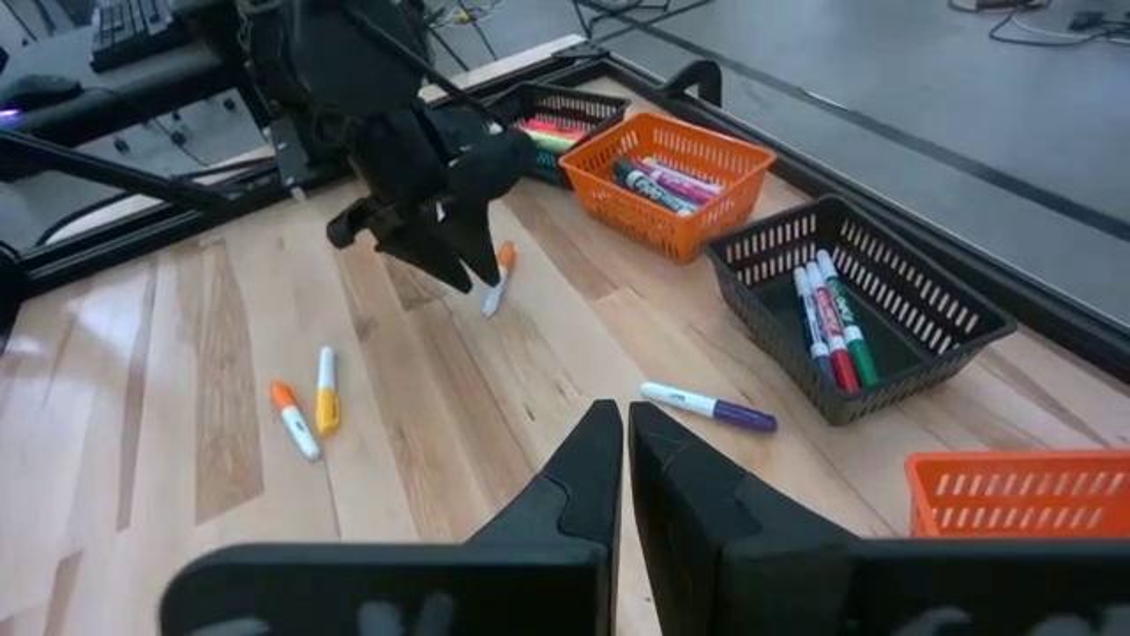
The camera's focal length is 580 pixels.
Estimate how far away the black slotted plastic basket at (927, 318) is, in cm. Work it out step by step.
Actual size ≈ 15.4 cm
Edges: (776, 216), (933, 383)
Apparent size = √((933 − 776)² + (383 − 216)²) = 229 px
Depth = focal length × actual size ÷ apparent size = 580 × 15.4 ÷ 229 = 39.0 cm
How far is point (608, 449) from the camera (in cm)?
8.3
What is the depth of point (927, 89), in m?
2.213
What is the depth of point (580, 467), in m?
0.077
